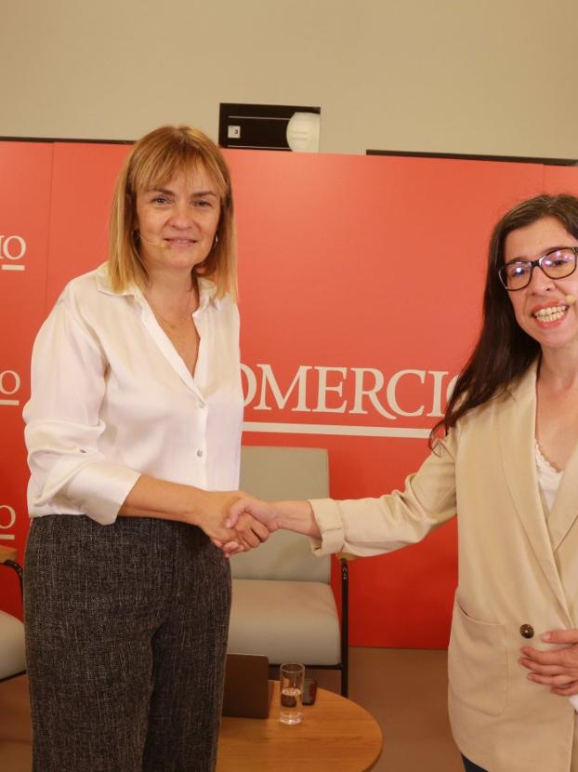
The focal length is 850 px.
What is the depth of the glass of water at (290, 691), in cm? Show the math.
Opposite edges: (292, 663), (291, 725)
Physical span ~ 19.3 cm
Apparent span = sqrt((292 - 291)**2 + (725 - 663)**2) = 62 px
Distance = focal length * physical span / apparent span = 850 * 19.3 / 62 = 264.6 cm
